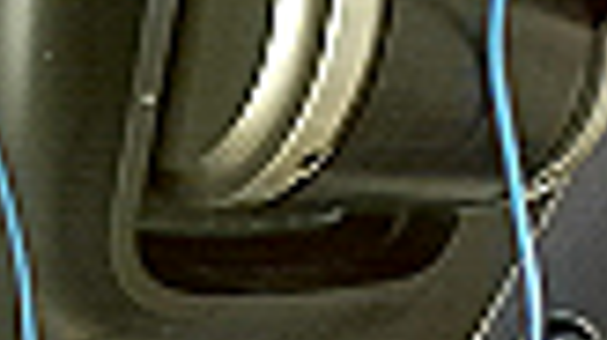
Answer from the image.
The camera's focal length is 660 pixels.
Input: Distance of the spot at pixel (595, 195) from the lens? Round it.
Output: 1.30 m.
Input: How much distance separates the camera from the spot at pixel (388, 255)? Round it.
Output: 0.37 m.
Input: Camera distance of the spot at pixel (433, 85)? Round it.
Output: 0.22 m.
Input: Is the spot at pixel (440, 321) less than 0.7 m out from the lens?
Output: Yes.
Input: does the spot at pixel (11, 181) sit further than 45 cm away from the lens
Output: No.
